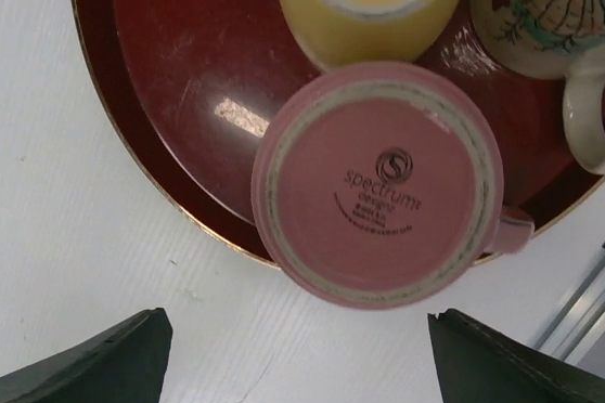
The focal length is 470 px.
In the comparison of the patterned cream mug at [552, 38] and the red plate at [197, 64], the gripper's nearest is the patterned cream mug.
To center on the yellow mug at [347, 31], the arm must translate right.
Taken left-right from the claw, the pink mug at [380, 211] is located 1.1 in to the right.
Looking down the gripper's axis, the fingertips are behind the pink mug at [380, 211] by 1.4 in.
